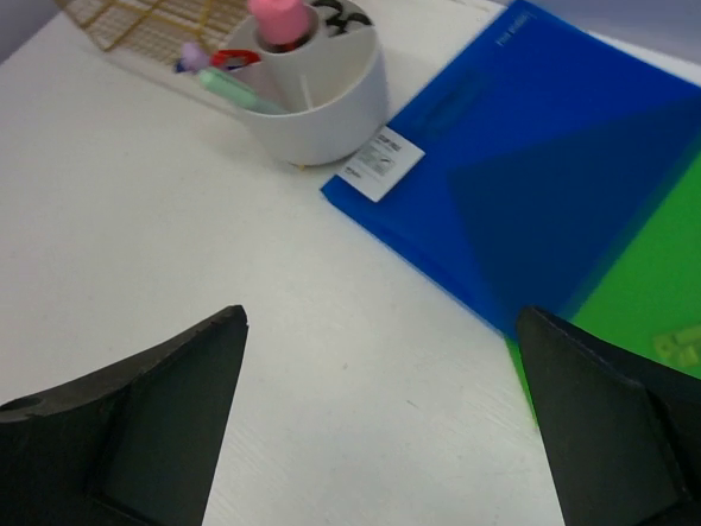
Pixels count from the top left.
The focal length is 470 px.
With the picture turned half a revolution, where would the translucent green plastic folder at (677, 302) lie relative to the gripper, left or right?
Answer: Left
In the camera's view, which way, right or left, should the translucent green plastic folder be pushed to move it toward the gripper?
Answer: Left
